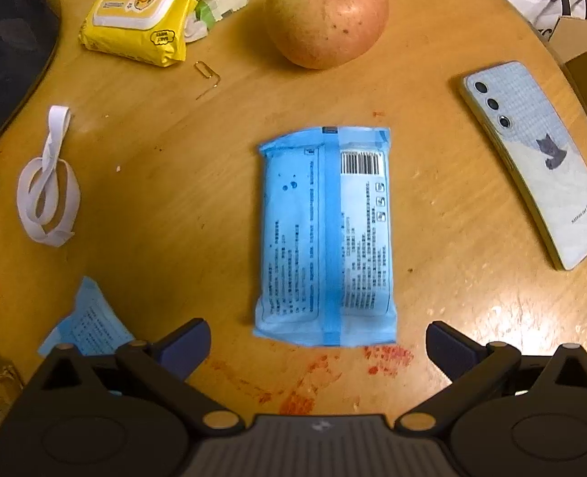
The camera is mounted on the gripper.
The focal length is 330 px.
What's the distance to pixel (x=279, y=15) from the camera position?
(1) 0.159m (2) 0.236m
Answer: 1
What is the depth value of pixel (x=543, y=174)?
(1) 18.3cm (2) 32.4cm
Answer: 1
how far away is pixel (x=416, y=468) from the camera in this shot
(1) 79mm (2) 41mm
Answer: 2
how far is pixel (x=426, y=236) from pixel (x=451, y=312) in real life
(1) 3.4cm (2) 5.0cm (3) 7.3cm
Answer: 2
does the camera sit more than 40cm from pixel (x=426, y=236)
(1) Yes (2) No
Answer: 2
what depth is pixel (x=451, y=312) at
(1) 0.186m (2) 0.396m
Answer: 1
